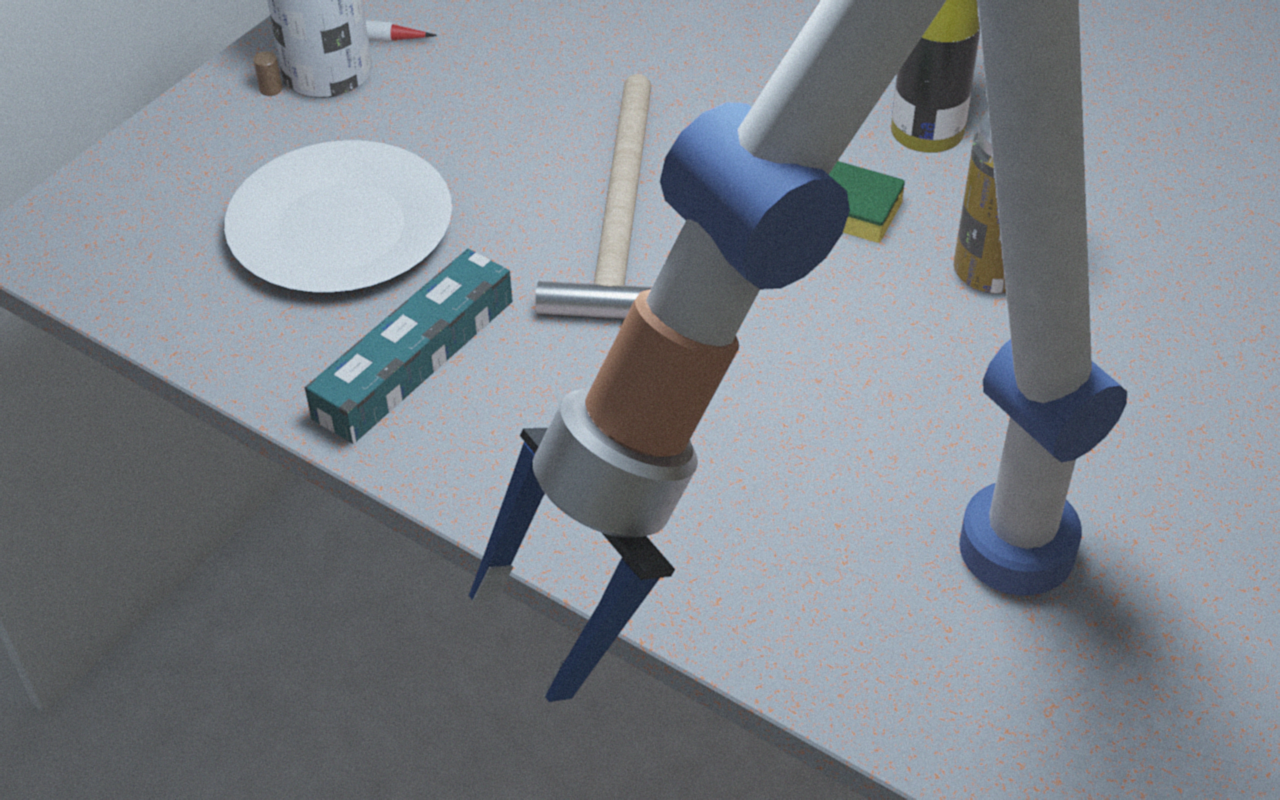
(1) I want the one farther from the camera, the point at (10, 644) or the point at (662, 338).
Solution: the point at (10, 644)
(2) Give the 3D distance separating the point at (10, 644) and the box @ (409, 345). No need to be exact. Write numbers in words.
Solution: ninety-five centimetres
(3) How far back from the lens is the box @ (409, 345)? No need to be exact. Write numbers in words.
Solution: one hundred thirty-six centimetres
